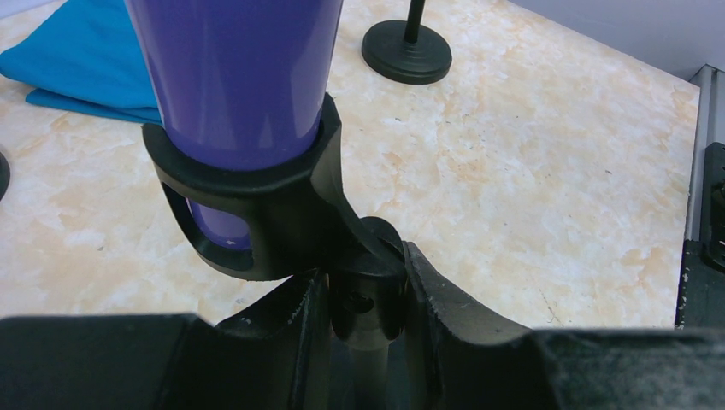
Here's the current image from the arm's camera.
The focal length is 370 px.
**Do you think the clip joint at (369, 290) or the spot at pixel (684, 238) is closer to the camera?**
The clip joint at (369, 290), it seems.

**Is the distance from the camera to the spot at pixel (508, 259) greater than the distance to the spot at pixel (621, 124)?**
Nope

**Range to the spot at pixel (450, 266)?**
It's roughly 302 mm from the lens.

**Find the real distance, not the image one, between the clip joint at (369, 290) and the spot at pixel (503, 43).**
It comes to 518 mm.

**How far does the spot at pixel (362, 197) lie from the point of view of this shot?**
It's 327 mm away.

